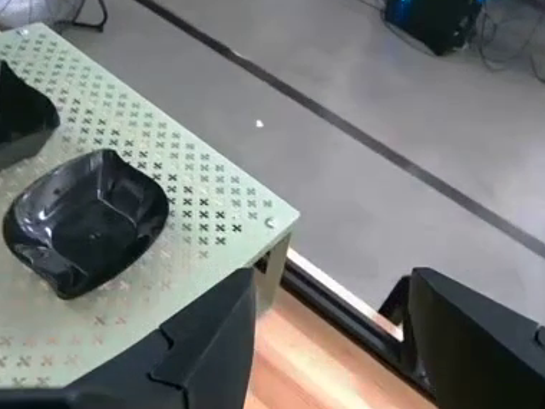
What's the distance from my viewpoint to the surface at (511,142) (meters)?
2.204 meters
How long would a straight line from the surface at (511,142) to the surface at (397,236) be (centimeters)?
96.2 centimeters
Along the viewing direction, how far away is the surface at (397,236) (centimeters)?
169.1 centimeters
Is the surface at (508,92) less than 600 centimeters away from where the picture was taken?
yes
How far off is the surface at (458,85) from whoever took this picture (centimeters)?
246.4 centimeters
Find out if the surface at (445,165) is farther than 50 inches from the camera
yes
